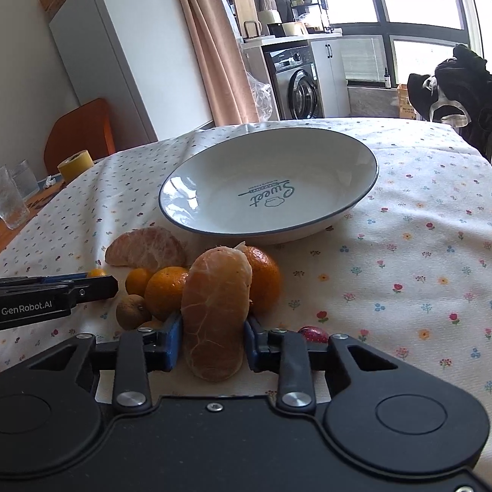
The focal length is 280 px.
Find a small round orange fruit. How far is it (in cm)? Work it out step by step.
Position in the image: (165, 286)
Edges: (157, 319), (170, 267)
Span in the image = √((170 - 157)² + (319 - 267)²) = 54 px
True span ≈ 3.5 cm
Distance = focal length · true span / span in the image = 280 · 3.5 / 54 = 18.1 cm
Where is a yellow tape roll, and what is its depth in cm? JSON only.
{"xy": [81, 161], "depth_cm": 55.0}
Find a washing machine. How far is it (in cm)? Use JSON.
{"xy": [291, 67], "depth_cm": 147.5}
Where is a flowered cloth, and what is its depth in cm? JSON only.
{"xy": [411, 274], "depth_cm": 15.9}
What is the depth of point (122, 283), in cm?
23.9
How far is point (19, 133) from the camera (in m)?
1.03
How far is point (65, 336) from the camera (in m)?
0.21
